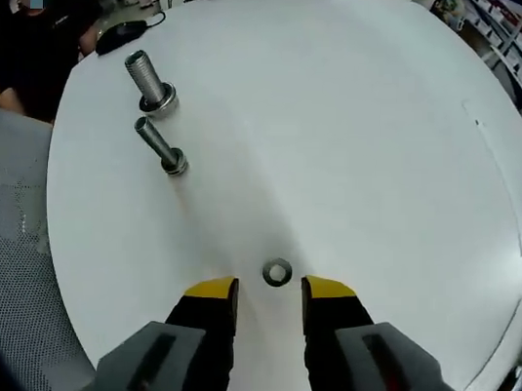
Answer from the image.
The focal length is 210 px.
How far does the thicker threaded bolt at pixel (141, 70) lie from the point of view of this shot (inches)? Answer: Roughly 4.6 in from the viewpoint.
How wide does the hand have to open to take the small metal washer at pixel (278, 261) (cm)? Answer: I'd estimate 2.0 cm.
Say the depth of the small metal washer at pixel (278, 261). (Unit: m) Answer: The camera is 0.133 m from the small metal washer at pixel (278, 261).
